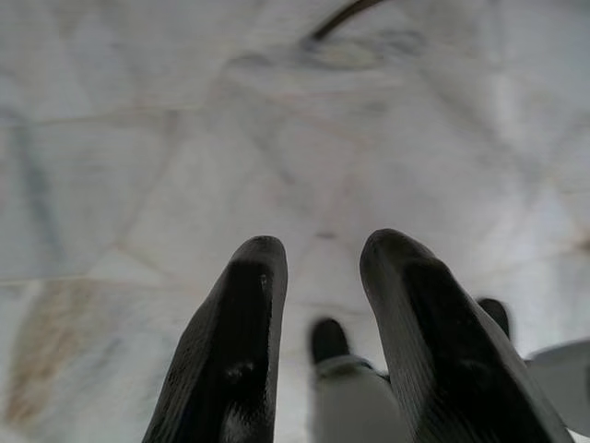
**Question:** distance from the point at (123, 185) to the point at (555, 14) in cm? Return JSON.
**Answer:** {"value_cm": 97.0}

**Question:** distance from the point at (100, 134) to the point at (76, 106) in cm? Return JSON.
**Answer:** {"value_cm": 8.6}

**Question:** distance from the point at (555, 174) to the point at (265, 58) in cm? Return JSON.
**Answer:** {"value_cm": 61.0}

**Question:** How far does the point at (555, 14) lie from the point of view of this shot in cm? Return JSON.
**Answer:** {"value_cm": 78.8}

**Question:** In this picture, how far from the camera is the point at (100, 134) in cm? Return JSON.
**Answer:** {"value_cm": 79.1}

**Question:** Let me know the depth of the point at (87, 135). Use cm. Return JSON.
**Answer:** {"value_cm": 79.4}

